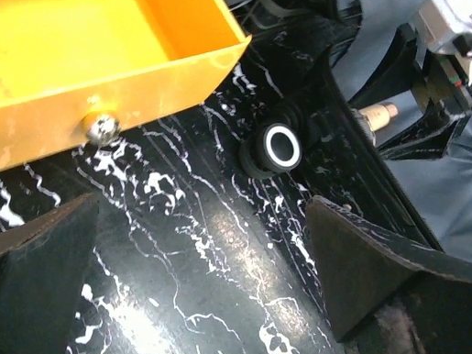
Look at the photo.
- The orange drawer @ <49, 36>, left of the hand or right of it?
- left
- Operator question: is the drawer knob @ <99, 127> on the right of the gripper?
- no
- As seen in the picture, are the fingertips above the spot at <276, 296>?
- yes
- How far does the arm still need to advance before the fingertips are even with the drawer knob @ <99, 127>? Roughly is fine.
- 7 cm
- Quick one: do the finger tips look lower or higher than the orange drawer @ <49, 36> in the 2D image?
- lower
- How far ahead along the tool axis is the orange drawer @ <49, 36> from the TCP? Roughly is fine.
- 16 cm
